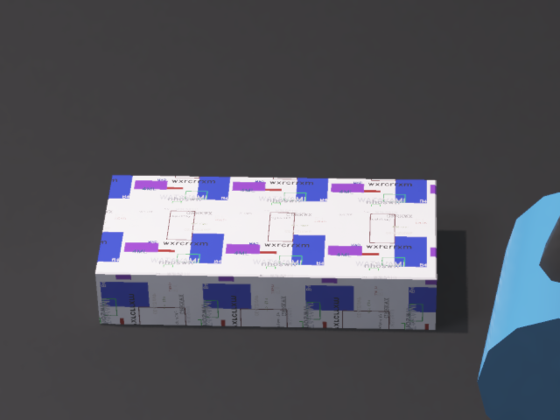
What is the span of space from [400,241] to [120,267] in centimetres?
14.9

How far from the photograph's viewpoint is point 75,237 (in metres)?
1.27

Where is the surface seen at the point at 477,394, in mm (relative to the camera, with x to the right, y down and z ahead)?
(101, 94, 1168)

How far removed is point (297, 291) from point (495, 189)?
0.17 metres

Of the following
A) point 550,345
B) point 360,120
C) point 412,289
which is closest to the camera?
point 550,345

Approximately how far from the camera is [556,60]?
4.595ft

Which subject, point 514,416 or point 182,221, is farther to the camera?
point 182,221

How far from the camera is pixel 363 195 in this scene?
48.82 inches

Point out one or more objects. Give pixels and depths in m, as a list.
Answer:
- box [269, 252]: 1.203 m

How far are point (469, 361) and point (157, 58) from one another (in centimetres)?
33.2

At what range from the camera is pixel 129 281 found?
1.20 m

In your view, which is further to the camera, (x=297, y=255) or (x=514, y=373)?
(x=297, y=255)

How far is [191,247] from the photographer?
1.21 m

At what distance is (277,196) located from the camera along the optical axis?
48.85 inches

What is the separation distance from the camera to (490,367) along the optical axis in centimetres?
94.8

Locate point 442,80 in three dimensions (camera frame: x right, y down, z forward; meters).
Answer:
(0.099, -0.079, 1.387)

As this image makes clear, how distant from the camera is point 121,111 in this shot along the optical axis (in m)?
1.37

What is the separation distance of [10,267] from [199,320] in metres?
0.12
